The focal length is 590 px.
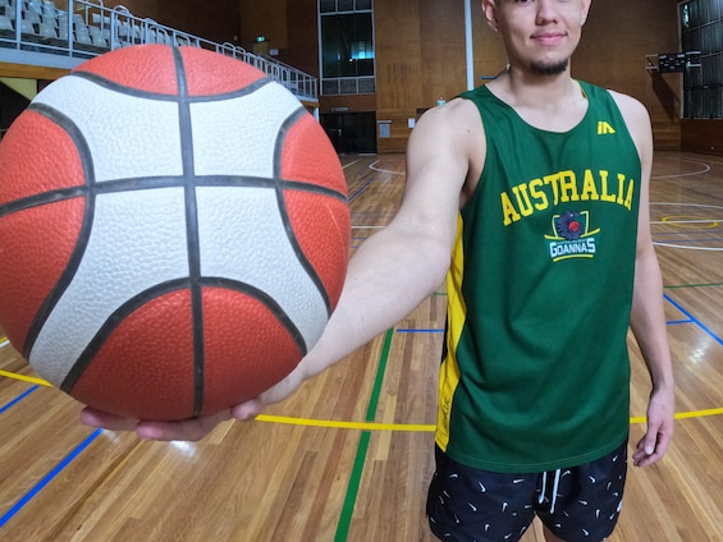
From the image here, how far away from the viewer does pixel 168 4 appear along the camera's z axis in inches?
494

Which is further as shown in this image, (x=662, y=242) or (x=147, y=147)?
(x=662, y=242)

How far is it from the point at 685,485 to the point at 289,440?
159cm

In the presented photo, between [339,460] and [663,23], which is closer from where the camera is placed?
[339,460]

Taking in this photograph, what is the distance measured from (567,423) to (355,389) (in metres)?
2.07

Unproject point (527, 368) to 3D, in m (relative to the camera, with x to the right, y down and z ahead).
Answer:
(0.33, 0.19, 1.17)

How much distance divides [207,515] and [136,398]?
1.63 metres

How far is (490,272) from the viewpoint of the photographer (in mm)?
1156

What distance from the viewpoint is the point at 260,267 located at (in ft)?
2.40

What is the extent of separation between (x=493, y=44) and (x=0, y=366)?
1603 cm

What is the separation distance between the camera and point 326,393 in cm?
316

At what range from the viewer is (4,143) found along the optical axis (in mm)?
774

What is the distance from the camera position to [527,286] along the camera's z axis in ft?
3.76

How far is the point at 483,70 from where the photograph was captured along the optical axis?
16706mm

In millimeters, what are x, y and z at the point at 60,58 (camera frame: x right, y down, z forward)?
(-3409, -2418, 6581)

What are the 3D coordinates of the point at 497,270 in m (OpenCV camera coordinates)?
(0.27, 0.00, 1.15)

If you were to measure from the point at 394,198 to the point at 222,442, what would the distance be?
667cm

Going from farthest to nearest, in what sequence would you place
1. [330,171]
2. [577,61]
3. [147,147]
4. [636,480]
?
[577,61]
[636,480]
[330,171]
[147,147]

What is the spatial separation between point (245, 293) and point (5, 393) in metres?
3.07

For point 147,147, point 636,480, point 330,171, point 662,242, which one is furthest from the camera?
point 662,242

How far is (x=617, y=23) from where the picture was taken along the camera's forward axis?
16.4 meters

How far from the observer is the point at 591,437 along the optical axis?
1235mm

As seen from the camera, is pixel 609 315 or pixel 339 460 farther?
pixel 339 460
